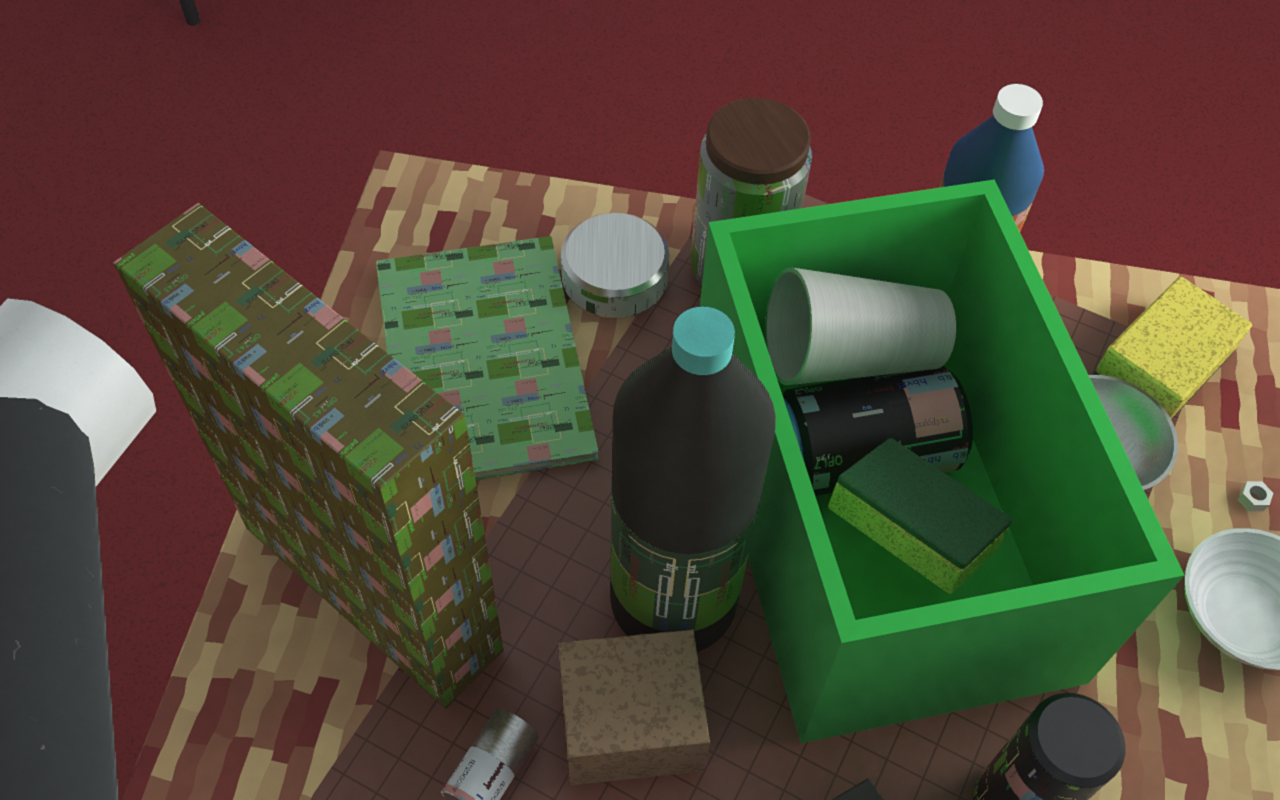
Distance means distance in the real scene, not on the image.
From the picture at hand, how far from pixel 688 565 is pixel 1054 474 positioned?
26.0cm

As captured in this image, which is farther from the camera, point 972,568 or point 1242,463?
point 1242,463

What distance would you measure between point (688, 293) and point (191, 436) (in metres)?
1.266

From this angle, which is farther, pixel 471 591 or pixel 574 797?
pixel 574 797

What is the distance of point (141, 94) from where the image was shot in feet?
8.034

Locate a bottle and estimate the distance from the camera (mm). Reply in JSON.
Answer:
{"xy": [687, 482], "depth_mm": 673}

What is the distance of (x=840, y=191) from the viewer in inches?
92.96

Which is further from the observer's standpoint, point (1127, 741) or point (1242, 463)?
point (1242, 463)

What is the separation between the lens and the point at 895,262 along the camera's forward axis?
36.14 inches

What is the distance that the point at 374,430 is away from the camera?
611 mm

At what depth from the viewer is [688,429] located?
2.156ft

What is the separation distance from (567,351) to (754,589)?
0.766 feet

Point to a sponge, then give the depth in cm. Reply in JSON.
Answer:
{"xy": [919, 514], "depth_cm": 81.8}

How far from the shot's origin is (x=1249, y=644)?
0.881m

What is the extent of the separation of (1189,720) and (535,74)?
6.349 feet

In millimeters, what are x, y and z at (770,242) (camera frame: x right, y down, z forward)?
(87, -105, 868)

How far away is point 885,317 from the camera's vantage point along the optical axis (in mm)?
861

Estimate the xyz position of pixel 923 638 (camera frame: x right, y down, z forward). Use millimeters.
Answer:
(157, 132, 719)

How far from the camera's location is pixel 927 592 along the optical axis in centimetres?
89.6
